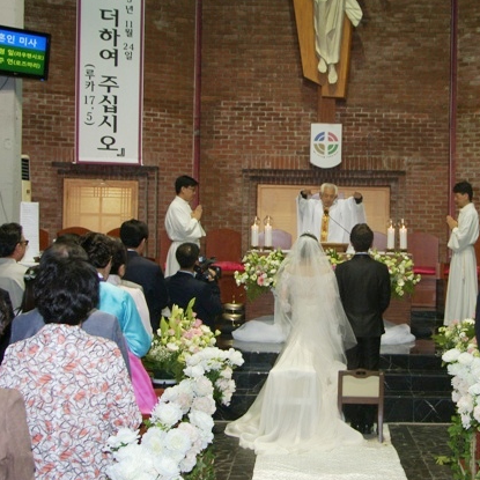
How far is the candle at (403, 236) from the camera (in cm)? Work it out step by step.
Endpoints: (402, 219), (402, 250)
True span ≈ 36.0 cm
Span in pixels = 250 - 219 = 31 px
Focal length ≈ 1070 px
Distance from the camera = focal length * true span / span in pixels = 1070 * 36.0 / 31 = 1242.6 cm
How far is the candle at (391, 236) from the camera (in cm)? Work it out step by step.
Endpoints: (391, 219), (391, 250)
True span ≈ 33.4 cm
Span in pixels = 250 - 219 = 31 px
Distance from the camera = focal length * true span / span in pixels = 1070 * 33.4 / 31 = 1152.8 cm
